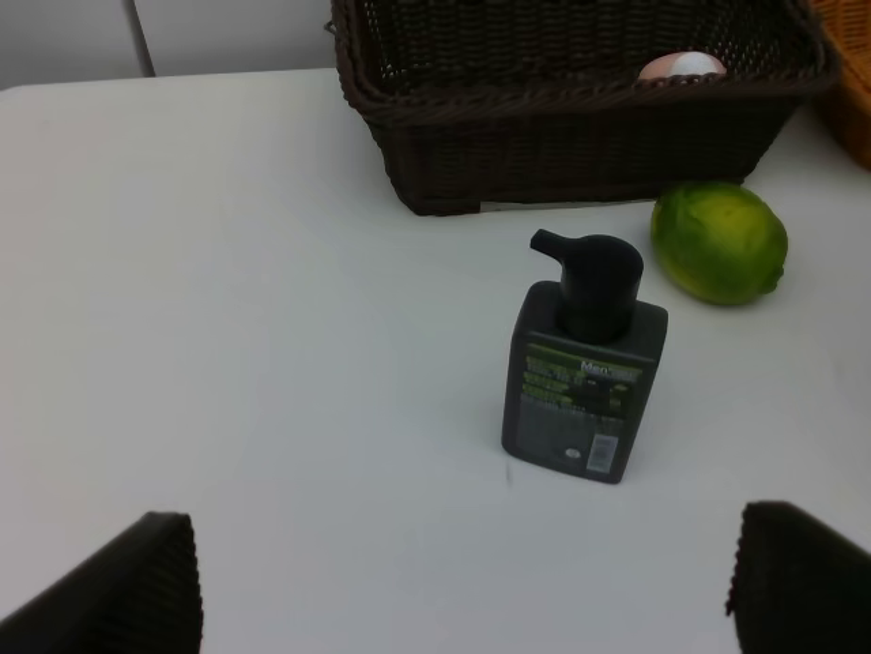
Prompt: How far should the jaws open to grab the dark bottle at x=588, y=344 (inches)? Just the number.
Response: 2.4

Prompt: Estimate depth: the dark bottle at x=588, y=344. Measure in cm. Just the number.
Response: 34.7

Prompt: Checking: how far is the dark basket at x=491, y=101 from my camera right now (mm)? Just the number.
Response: 457

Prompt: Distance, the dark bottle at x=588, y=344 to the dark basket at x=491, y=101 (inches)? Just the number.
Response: 6.9

